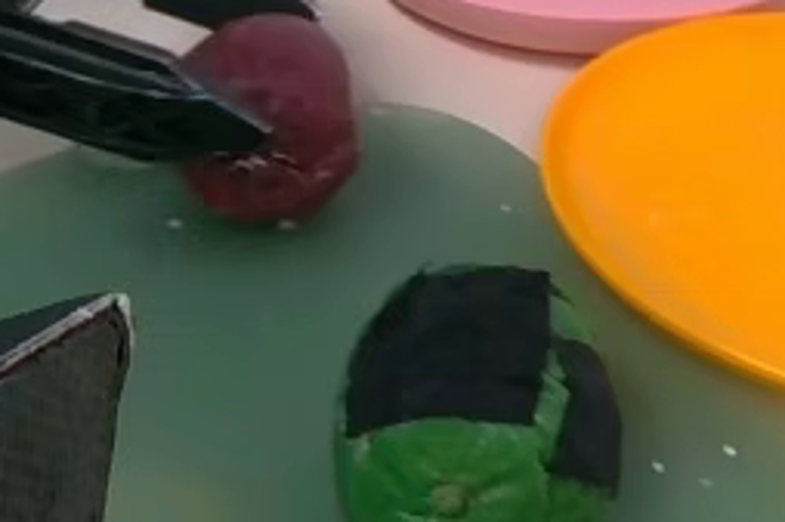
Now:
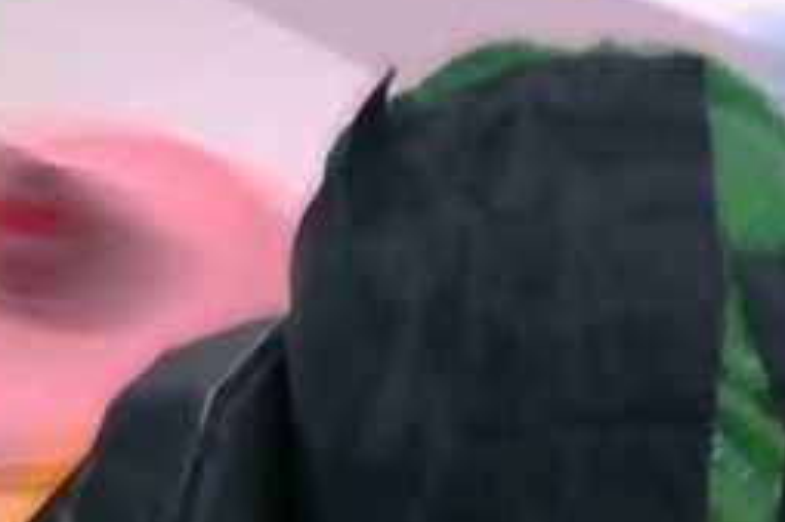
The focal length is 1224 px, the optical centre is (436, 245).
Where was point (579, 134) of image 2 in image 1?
moved
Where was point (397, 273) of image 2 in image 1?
moved
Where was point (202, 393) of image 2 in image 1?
on the gripper
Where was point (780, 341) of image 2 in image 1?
on the gripper
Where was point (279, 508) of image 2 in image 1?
on the gripper
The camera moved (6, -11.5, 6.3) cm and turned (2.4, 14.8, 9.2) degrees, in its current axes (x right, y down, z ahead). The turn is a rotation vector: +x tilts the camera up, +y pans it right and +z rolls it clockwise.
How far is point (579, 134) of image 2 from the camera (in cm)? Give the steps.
Same point in image 1: it moved, so can't triangulate
Depth by eye ≈ 9.4 cm
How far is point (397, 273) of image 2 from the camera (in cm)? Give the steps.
Same point in image 1: it moved, so can't triangulate
Depth by eye ≈ 9.0 cm
